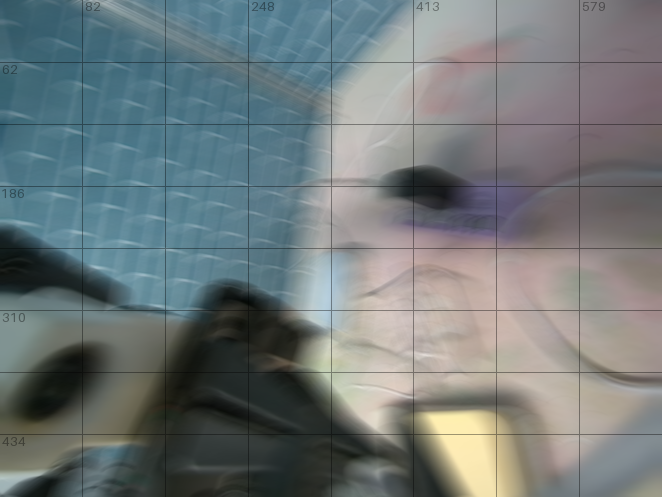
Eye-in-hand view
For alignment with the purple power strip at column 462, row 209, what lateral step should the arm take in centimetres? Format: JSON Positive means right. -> {"right_cm": 11.3}
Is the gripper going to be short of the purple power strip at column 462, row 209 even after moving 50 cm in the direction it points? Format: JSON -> {"value": false}
